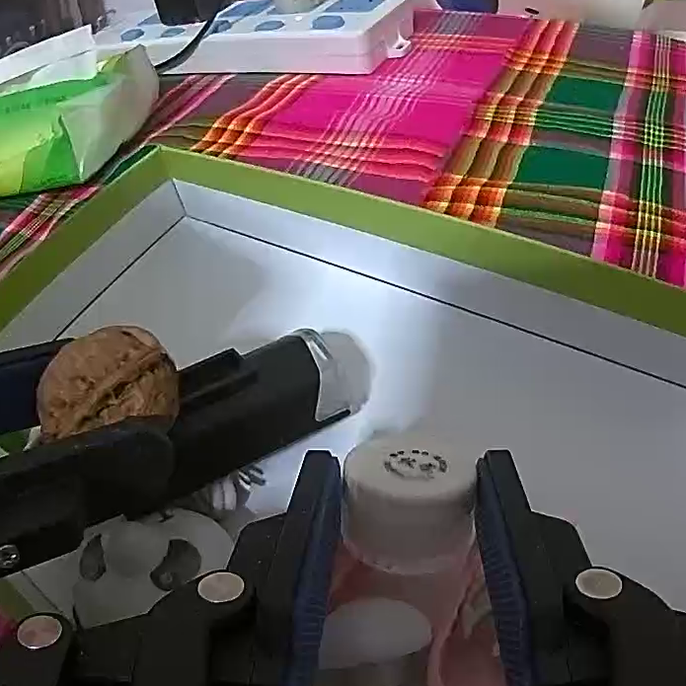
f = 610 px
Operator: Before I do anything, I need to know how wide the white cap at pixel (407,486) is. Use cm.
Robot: Around 2.4 cm, I'd say.
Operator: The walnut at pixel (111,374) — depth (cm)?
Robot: 10.7 cm.
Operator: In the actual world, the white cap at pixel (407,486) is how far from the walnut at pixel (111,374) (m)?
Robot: I'd say 0.060 m.
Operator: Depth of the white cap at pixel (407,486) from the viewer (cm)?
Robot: Approximately 11.0 cm.
